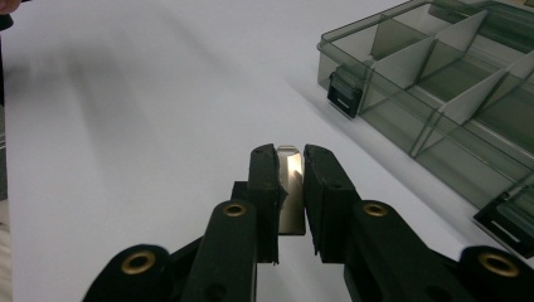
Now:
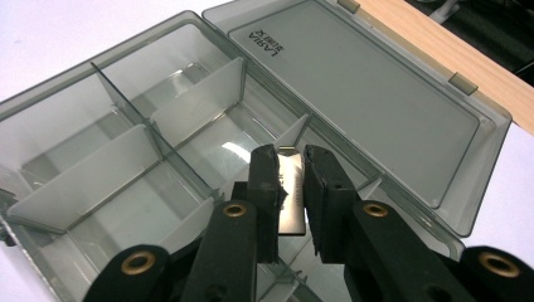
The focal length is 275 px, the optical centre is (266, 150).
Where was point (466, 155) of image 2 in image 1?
out of view
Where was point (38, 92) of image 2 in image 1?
[355, 26]
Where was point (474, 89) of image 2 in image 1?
out of view
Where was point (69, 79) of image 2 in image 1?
[368, 23]
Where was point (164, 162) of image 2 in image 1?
[414, 87]
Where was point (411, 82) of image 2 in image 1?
out of view
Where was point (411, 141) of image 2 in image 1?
out of view
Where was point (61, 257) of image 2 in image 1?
[359, 127]
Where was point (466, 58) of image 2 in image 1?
out of view
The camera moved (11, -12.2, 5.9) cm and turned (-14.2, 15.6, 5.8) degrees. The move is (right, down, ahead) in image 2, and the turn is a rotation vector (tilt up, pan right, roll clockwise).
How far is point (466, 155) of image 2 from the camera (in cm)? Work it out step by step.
Match in image 1: out of view, so can't triangulate
Depth by eye ≈ 18.4 cm
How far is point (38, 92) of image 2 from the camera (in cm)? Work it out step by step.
Match in image 1: (355, 26)
Lens distortion: small
Corrected for the turn = (355, 26) rotated by (14.2, -15.6, -5.8) degrees = (267, -66)
Shift in x = 267 − 38 = 229 px
Pixels from centre = 267 − 266 = 1 px
Depth = (focal length × move right − pixels from centre × move ahead) / shift = (275 × 11 − 1 × 5.9) / 229 = (3025 − 5.9) / 229 = 3019.1 / 229 = 13.2 cm
